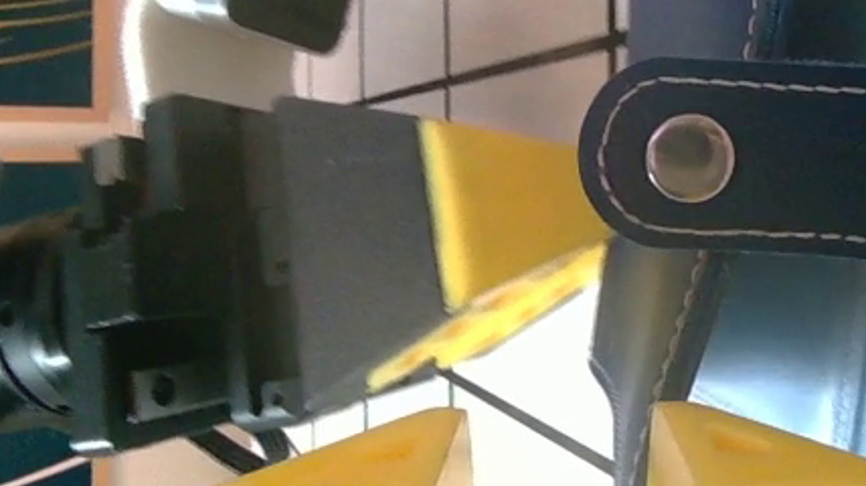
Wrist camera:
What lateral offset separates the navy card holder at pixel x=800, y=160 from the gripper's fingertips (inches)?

1.0 in right

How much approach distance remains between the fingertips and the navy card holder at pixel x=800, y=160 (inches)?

0.2 in

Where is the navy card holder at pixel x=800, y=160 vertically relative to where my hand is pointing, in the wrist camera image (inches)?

1.4 in up

